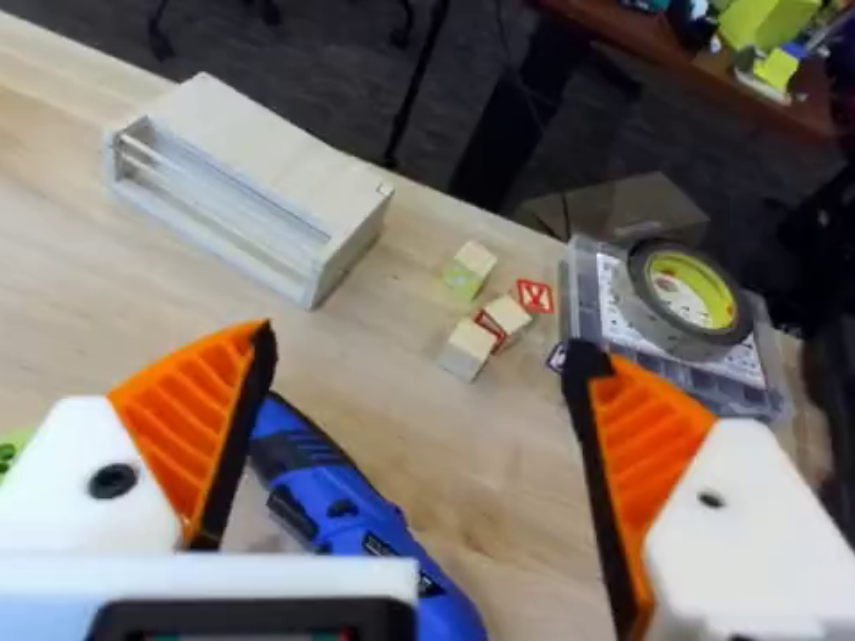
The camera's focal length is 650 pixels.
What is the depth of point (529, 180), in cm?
215.9
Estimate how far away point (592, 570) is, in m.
0.422
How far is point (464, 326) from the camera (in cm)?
47.4
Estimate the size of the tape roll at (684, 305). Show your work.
Real size: about 10.5 cm
Edges: (630, 251), (727, 348)
Apparent size = sqrt((727 - 630)^2 + (348 - 251)^2) = 137 px
